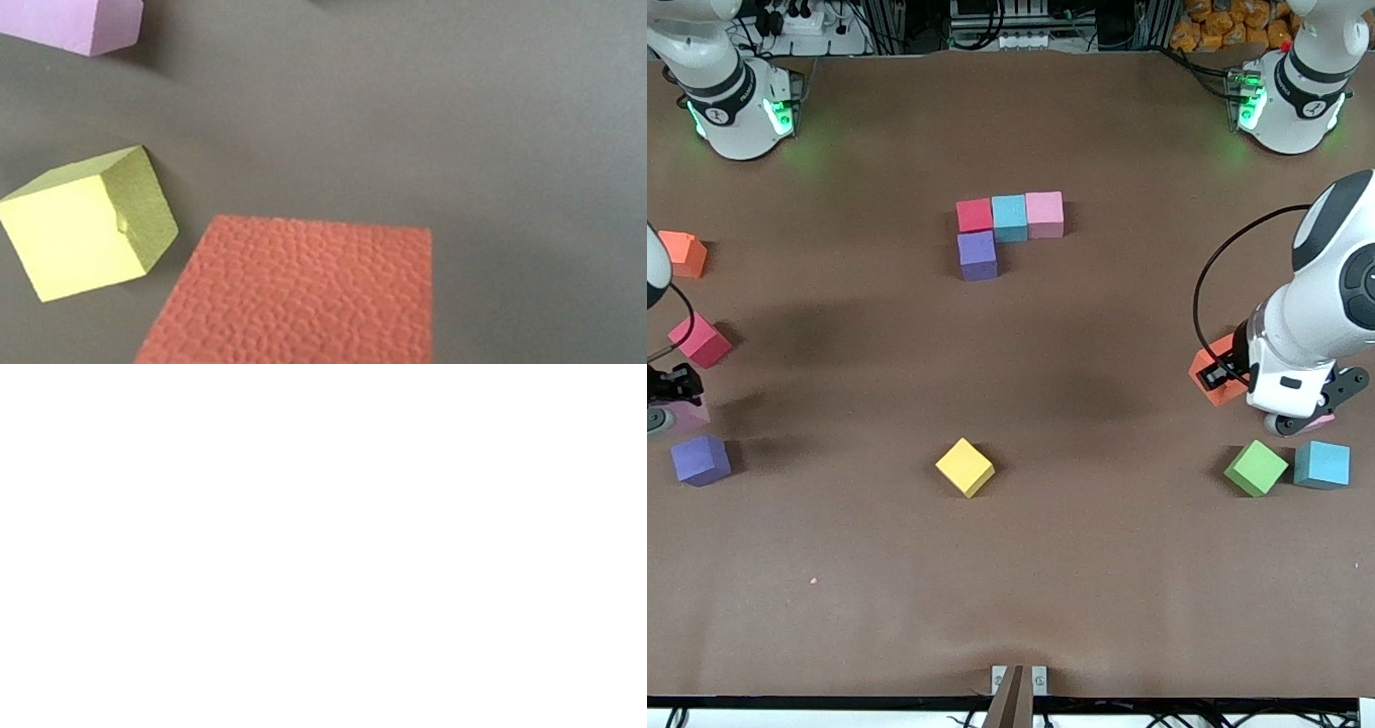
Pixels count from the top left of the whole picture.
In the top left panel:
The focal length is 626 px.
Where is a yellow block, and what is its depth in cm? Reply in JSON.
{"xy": [86, 223], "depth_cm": 31.9}
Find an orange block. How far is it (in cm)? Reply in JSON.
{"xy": [296, 329], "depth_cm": 12.4}
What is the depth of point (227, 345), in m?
0.120
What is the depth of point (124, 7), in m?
0.316
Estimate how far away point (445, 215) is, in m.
0.368
